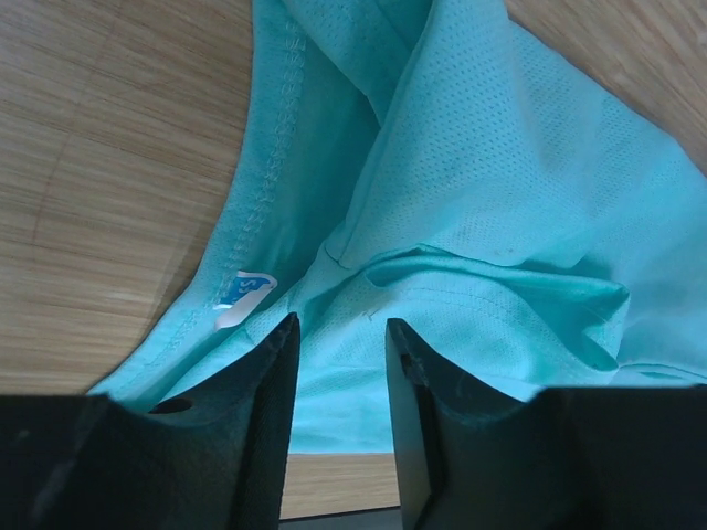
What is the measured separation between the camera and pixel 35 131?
105mm

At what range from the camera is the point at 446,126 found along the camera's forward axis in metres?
0.101

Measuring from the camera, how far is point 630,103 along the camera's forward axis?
0.504 ft

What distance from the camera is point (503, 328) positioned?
0.181 m

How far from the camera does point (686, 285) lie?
23.6cm

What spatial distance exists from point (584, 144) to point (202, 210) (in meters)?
0.121

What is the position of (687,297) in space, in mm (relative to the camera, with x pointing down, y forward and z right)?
(17, 245, 191)

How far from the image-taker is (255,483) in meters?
0.072

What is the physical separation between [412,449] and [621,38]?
0.139 m

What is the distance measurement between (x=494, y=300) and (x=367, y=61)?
0.106 metres

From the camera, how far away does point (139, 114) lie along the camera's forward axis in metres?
0.109

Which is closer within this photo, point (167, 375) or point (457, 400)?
point (457, 400)

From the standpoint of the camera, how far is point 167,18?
9.7 cm

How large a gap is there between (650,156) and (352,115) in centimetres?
11.0

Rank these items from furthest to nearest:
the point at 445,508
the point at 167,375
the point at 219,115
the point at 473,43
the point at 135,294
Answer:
the point at 167,375, the point at 135,294, the point at 219,115, the point at 473,43, the point at 445,508

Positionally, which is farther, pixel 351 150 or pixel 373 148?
pixel 351 150

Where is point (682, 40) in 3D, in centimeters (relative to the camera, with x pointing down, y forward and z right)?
(-7.5, 14.1, 10.8)
